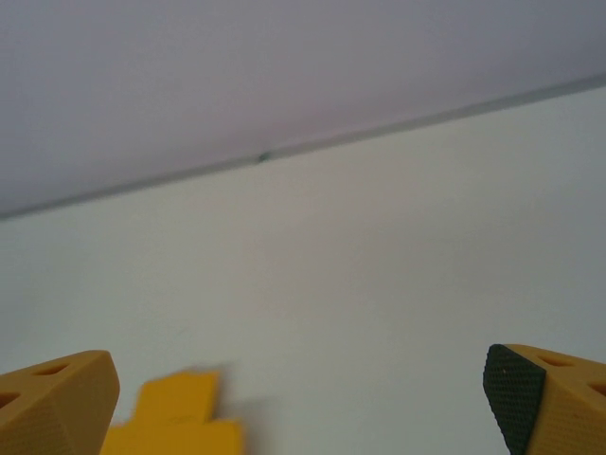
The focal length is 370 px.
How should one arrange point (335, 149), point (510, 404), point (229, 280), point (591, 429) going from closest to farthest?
point (591, 429)
point (510, 404)
point (229, 280)
point (335, 149)

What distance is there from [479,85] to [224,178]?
1.075 ft

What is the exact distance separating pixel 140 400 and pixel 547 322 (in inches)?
12.65

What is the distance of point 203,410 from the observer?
283 millimetres

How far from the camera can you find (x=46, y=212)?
0.595 metres

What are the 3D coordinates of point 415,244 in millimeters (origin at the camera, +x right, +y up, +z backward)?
(101, -16, -337)

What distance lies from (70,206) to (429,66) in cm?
55.8

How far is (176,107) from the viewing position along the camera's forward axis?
472 millimetres

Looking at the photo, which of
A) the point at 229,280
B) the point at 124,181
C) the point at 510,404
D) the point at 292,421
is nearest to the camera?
the point at 510,404

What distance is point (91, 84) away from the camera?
0.453m

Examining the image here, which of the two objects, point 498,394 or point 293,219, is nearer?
point 498,394

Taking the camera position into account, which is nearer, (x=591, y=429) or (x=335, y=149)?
(x=591, y=429)

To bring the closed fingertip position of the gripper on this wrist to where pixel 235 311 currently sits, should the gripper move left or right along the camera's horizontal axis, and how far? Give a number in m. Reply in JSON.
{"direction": "left", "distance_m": 0.068}

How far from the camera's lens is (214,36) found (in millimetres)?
399

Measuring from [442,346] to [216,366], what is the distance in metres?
0.192

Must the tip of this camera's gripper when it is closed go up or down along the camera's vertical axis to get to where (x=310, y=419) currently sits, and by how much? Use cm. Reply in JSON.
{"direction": "down", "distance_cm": 10.8}

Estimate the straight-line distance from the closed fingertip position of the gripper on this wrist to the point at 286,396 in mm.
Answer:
222

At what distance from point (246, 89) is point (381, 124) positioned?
0.171 meters

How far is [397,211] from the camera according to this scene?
36.6cm

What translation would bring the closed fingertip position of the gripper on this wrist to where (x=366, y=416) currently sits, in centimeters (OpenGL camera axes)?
(4.4, -10.1, -17.1)

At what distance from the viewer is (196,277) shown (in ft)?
1.315

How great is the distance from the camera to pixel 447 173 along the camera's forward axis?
0.375 m

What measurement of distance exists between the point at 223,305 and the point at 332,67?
28.5cm

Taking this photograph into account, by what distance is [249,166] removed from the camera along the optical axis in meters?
0.488

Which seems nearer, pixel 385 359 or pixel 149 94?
pixel 385 359

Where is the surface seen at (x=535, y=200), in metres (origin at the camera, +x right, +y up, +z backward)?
(0.204, 0.023, -0.325)

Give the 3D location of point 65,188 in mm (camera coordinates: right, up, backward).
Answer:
(-396, 64, -606)
